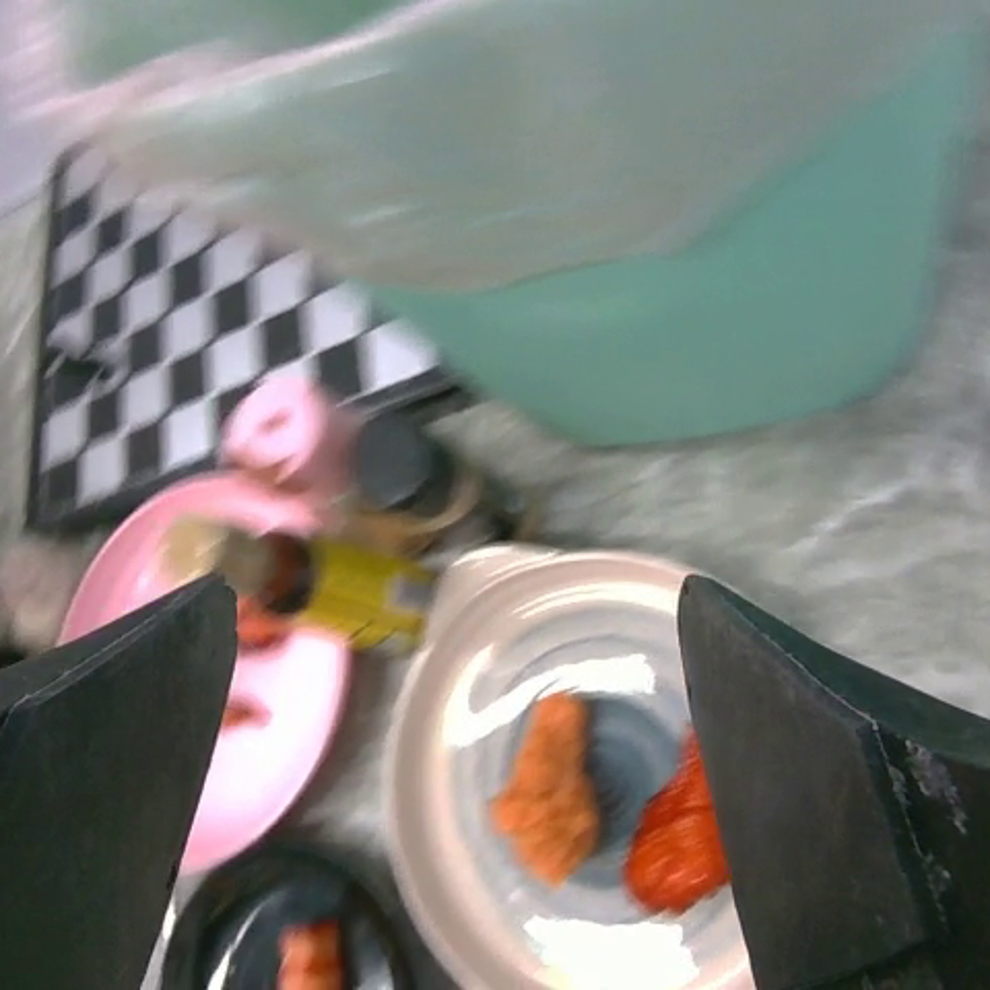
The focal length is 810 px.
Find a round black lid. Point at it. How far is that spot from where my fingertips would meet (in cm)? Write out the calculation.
Where the fingertips would meet: at (454, 591), depth: about 14.9 cm
Round black lid: at (401, 465), depth: about 29.8 cm
Ahead = object depth - fingertip depth = 29.8 - 14.9 = 14.9 cm
Right of the fingertips: about -2.5 cm
Down from the fingertips: about -2.8 cm
Total distance = sqrt(ahead^2 + right^2 + down^2) = sqrt(14.9^2 + (-2.5)^2 + (-2.8)^2) = 15.4 cm
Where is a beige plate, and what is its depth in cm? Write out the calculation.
Location: (531, 623)
Edges: (386, 805), (677, 758)
Apparent size = sqrt((677 - 386)^2 + (805 - 758)^2) = 295 px
True size: about 12.6 cm
Distance = focal length * true size / apparent size = 810 * 12.6 / 295 = 34.6 cm
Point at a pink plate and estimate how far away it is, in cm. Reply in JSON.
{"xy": [295, 681], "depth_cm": 41.3}
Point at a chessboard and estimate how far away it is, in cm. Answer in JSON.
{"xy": [172, 310], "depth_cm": 51.0}
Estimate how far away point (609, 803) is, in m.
0.326
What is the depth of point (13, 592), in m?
0.505
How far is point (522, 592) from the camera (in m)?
0.358
